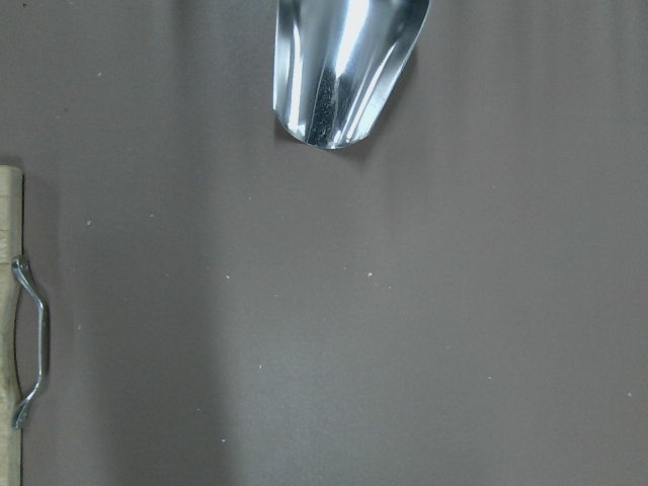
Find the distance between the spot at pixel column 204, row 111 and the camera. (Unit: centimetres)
33.2
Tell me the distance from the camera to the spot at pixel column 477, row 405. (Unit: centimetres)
35.4
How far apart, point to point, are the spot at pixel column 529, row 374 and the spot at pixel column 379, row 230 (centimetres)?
16.0
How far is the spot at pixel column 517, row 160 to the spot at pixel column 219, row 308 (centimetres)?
24.6
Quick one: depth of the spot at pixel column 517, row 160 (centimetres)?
35.0
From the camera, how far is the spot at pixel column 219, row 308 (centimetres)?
33.7
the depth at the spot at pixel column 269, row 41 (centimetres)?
33.4
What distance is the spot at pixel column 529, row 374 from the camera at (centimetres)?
35.7
